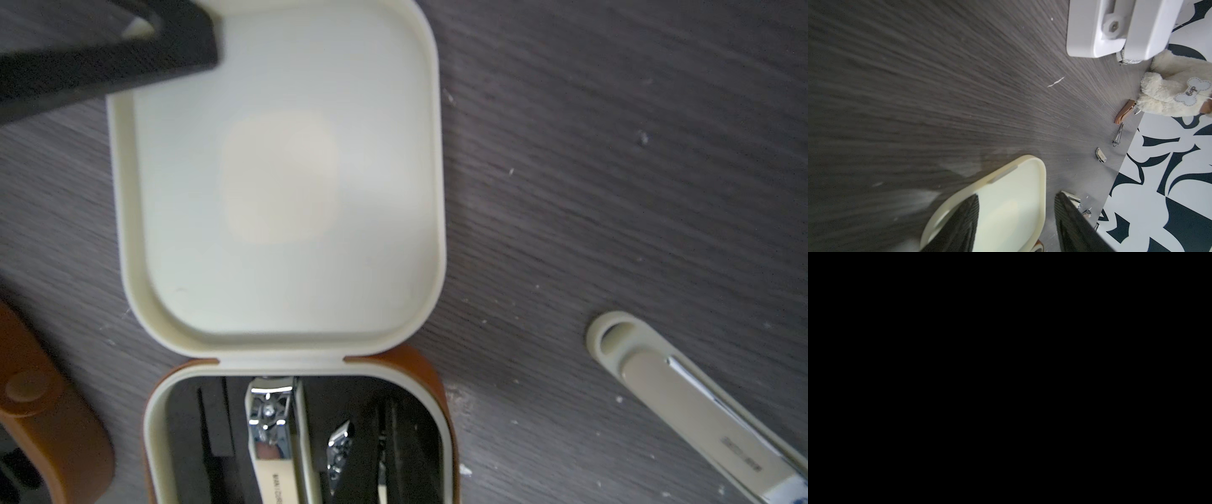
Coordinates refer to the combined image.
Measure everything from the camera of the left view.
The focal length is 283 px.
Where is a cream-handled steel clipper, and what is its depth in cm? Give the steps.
Position in the image: (700, 415)
Edges: (680, 435), (721, 387)
Apparent size = √((721 − 680)² + (435 − 387)²) = 63 px
Actual size ≈ 1.9 cm
Distance from the camera = focal length × actual size / apparent size = 283 × 1.9 / 63 = 8.5 cm
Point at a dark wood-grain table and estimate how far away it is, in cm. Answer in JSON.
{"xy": [611, 130], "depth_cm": 8.7}
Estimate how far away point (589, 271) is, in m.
0.094
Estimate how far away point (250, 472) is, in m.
0.100
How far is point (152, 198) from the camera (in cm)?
9.4
